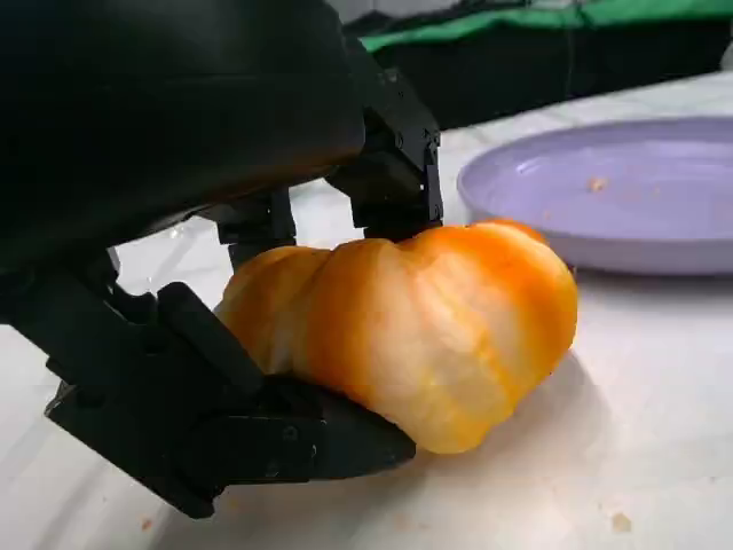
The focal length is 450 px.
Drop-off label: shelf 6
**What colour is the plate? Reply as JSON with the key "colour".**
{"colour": "purple"}

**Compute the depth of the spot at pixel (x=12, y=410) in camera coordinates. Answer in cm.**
It's roughly 18.8 cm from the lens.

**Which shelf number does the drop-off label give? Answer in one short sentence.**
The label gives shelf 6.

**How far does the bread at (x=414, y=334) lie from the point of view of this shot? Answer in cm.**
I'd say 9.9 cm.

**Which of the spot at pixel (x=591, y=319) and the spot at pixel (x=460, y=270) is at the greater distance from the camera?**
It's the spot at pixel (x=591, y=319).

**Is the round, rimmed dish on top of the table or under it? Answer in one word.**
On

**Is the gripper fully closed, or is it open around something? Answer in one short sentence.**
It is partly open, with its fingers around an object.

